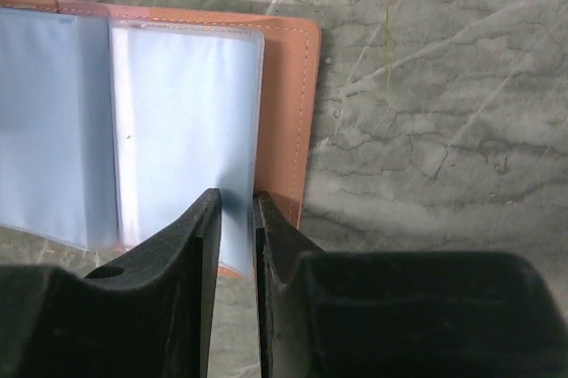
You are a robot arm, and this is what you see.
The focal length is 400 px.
The gripper needs to line up with the wallet at pixel [99, 113]; what side-to-side move does that take? Answer in millimetres. Answer: Left: 55 millimeters.
If the hand keeps moving straight where it points, how far until the fingertips are level with the wallet at pixel [99, 113]? Answer in millimetres. Answer: 24 millimeters.
